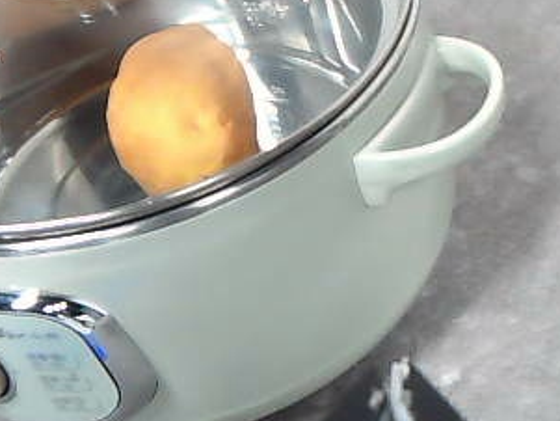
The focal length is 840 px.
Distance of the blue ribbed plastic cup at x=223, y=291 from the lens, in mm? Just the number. not visible
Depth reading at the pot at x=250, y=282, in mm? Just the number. 283
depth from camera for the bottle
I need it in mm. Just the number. not in frame
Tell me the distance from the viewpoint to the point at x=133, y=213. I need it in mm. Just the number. 260
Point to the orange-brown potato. x=181, y=110
